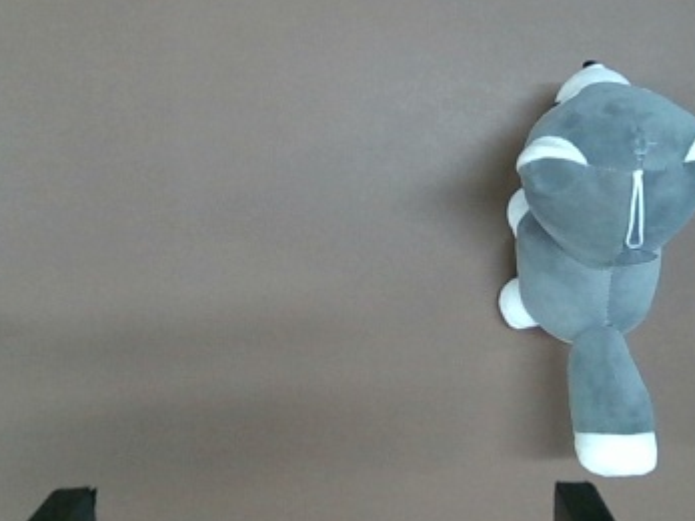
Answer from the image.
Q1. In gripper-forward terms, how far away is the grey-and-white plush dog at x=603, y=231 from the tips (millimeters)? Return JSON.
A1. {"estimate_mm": 313}

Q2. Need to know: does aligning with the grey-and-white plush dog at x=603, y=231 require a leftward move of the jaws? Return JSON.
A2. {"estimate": false}

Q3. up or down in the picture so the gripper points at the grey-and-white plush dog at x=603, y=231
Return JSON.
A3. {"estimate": "up"}

